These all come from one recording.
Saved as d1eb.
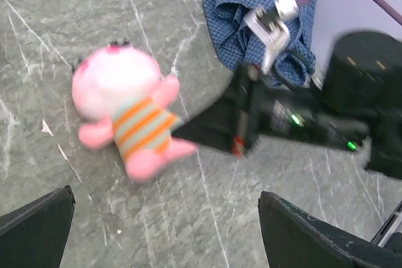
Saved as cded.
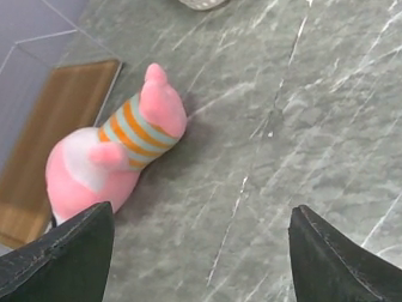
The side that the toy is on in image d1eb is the left.
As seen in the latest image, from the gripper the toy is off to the left.
